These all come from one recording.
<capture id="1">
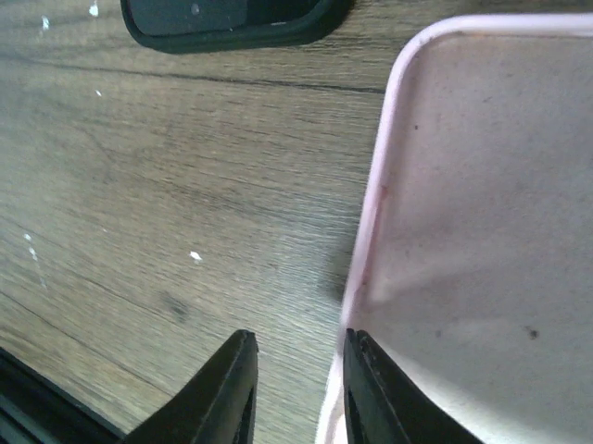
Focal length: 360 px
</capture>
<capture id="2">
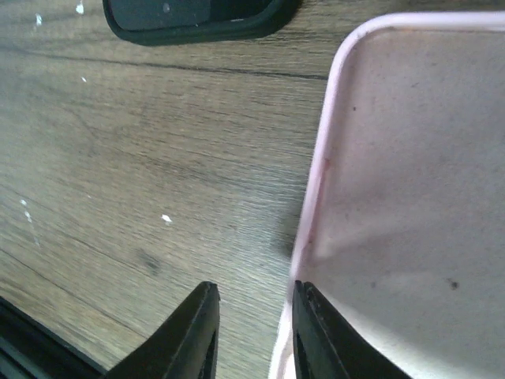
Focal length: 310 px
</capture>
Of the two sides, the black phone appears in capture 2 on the left.
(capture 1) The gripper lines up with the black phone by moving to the left.
